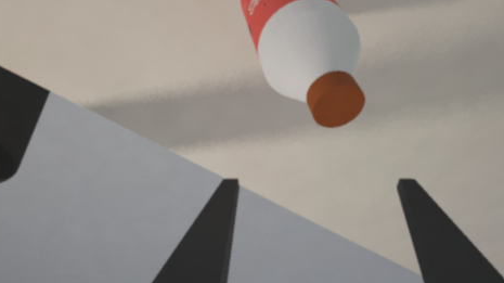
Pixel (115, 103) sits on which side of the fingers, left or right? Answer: I'd say left.
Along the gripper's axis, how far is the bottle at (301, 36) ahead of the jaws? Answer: Close to 0.107m.
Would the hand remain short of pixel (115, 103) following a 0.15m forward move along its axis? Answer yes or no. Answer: yes
